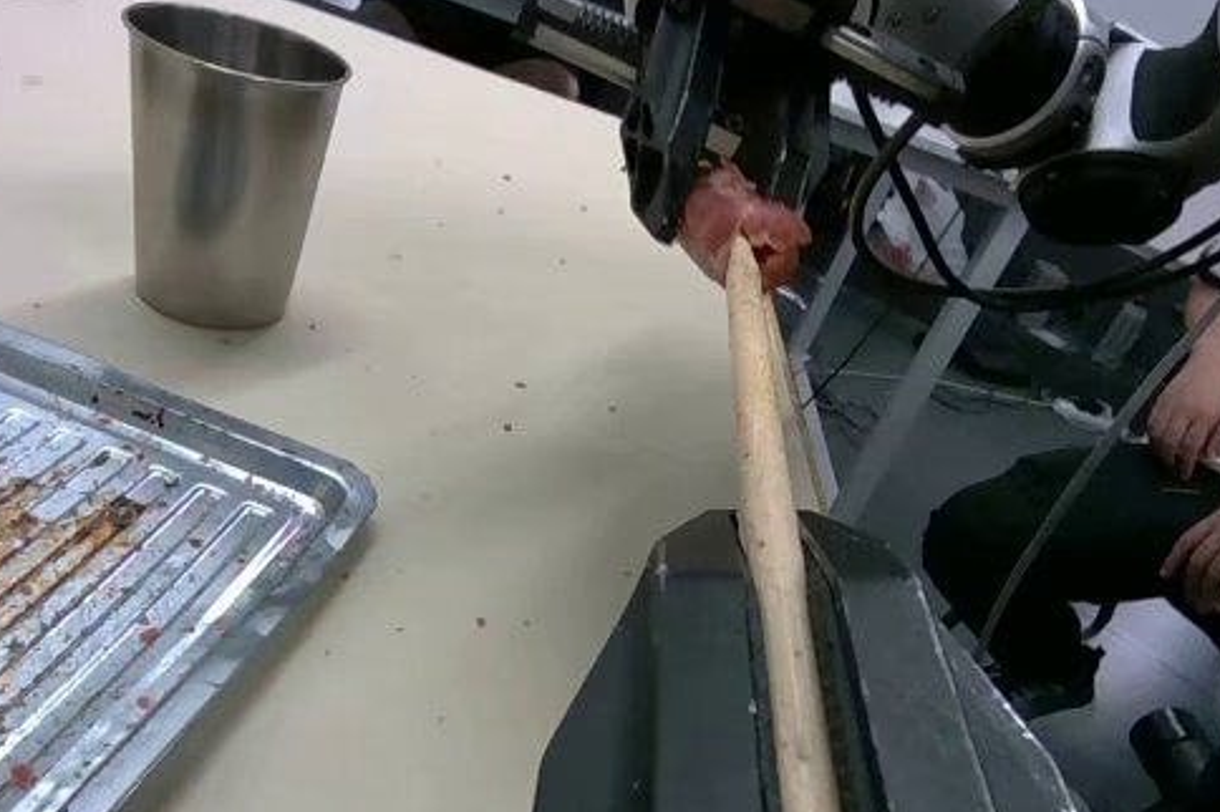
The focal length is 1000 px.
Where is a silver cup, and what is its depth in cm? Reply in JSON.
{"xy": [238, 97], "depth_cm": 28.6}
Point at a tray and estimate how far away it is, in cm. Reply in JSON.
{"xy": [102, 540], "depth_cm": 22.4}
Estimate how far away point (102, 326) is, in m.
0.298
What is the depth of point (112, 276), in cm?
32.1
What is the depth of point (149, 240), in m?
0.306
